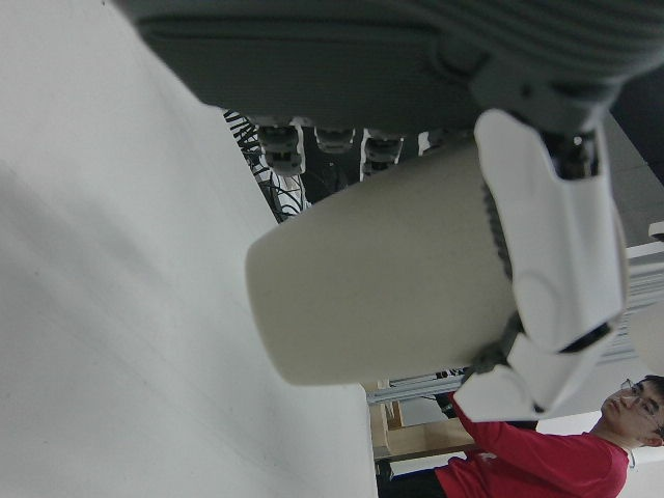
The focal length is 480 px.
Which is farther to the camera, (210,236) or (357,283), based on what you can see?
(210,236)

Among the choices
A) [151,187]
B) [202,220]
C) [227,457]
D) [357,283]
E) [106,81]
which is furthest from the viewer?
[202,220]

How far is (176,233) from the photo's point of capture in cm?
42.8

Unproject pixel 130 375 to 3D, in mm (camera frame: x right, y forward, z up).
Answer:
(-136, 319, -85)

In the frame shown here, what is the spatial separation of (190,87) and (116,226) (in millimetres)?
285

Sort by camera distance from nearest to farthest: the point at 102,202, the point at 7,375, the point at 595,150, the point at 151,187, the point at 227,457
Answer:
the point at 595,150 → the point at 7,375 → the point at 102,202 → the point at 151,187 → the point at 227,457

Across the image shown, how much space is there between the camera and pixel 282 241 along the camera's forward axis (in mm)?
134

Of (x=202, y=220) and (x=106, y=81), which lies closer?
(x=106, y=81)

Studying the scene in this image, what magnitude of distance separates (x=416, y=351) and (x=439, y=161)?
1.87 inches

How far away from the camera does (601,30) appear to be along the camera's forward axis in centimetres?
5.8

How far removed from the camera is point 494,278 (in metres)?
0.108

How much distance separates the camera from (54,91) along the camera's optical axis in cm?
30.4

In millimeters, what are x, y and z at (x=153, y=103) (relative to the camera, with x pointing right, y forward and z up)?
(-164, 436, 131)

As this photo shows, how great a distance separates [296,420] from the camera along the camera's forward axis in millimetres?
663

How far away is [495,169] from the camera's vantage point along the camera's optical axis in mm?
81

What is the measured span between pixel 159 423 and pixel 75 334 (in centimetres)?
10.1

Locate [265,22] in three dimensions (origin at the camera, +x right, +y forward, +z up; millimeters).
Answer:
(-10, 72, 34)

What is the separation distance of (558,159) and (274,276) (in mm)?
80

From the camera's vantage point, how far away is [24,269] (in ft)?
0.821

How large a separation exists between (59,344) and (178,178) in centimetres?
22.7

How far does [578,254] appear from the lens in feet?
0.260

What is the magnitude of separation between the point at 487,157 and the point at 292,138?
8.8 cm

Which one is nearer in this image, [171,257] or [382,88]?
[382,88]
